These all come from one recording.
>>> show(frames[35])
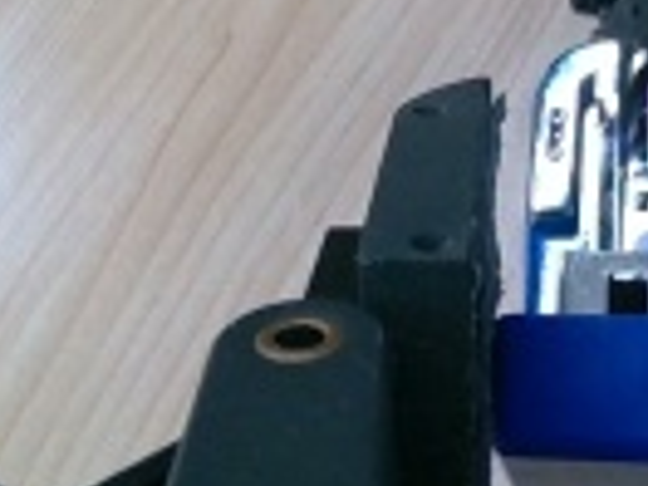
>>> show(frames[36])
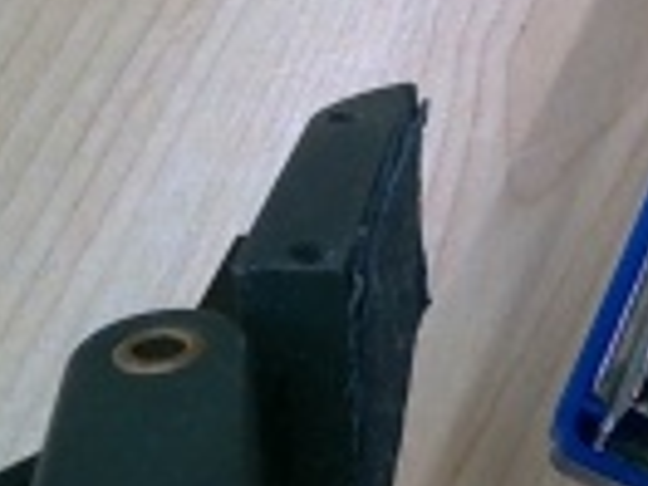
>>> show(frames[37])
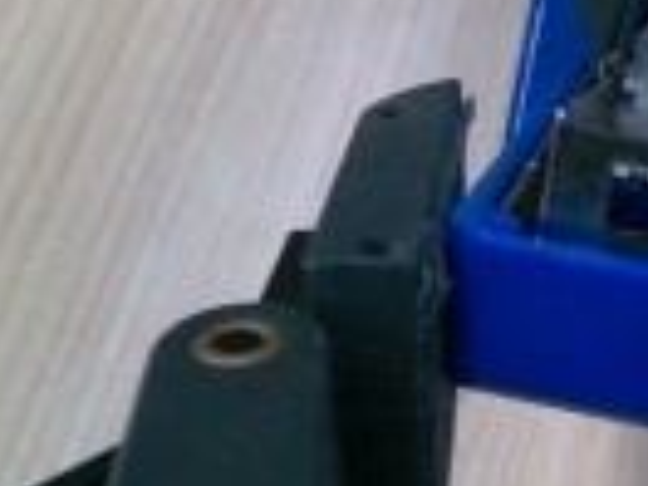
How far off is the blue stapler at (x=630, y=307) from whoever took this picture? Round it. roughly 8 cm
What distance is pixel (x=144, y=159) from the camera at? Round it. roughly 21 cm
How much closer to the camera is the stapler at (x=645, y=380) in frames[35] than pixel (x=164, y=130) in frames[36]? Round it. 8 cm
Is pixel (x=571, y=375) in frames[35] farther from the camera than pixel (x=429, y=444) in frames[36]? no
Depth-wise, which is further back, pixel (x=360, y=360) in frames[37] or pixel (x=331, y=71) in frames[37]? pixel (x=331, y=71) in frames[37]
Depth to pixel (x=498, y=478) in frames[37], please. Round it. roughly 17 cm
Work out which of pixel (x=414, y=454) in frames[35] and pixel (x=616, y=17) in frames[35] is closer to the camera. pixel (x=414, y=454) in frames[35]
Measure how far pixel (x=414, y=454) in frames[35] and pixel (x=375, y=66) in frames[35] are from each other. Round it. roughly 21 cm
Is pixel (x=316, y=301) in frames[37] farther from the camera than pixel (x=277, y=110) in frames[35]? no
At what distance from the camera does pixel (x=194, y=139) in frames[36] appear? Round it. roughly 16 cm
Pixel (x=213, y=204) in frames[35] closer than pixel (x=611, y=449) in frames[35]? no
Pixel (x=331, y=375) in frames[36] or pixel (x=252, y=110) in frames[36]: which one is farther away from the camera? pixel (x=252, y=110) in frames[36]
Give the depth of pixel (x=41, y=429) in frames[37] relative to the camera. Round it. roughly 19 cm
